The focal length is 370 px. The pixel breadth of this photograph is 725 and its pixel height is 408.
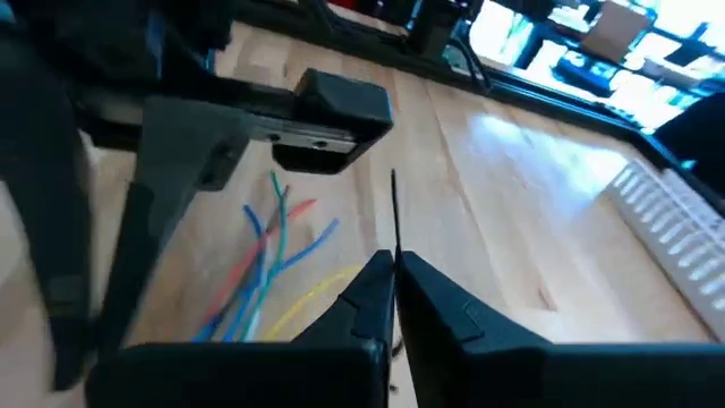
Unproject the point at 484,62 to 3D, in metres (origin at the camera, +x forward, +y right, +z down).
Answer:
(0.559, 0.185, -0.218)

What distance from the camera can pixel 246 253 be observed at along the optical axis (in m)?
0.21

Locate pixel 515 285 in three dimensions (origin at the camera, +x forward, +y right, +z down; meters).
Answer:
(0.259, 0.108, 0.056)

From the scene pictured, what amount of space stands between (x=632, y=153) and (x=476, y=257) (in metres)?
0.45

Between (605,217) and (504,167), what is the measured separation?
11.6cm

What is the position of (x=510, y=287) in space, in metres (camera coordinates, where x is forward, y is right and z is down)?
(0.256, 0.103, 0.057)

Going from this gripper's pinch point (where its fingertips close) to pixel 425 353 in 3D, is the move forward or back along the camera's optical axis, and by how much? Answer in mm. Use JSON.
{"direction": "back", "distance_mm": 35}

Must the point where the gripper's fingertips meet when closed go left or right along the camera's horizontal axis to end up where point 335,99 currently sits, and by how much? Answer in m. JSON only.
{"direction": "left", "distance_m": 0.020}

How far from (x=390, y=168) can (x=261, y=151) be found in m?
0.11

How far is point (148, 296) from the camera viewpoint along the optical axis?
0.17m

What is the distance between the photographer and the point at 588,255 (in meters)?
0.32

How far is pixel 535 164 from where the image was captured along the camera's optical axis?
0.41m

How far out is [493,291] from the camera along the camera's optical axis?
0.810 ft

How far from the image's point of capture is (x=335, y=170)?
0.17 m

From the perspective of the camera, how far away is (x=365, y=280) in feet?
0.27

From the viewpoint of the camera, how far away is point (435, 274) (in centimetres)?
8.5

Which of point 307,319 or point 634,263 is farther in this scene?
point 634,263

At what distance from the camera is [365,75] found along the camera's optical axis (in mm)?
432

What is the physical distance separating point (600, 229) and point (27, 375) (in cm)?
42.1

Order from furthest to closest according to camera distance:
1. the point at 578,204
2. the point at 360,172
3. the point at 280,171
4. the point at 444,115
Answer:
the point at 444,115 → the point at 578,204 → the point at 360,172 → the point at 280,171

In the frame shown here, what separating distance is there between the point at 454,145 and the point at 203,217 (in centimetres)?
25.9

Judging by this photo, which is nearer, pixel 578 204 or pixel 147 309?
pixel 147 309

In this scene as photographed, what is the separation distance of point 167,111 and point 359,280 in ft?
0.23

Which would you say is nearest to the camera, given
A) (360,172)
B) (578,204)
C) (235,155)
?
(235,155)

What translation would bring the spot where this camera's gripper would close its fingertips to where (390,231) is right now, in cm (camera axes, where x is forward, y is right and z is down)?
(14.7, 0.8, 0.0)

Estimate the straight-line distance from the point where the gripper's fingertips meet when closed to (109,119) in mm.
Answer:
100

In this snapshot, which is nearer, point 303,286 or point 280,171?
point 303,286
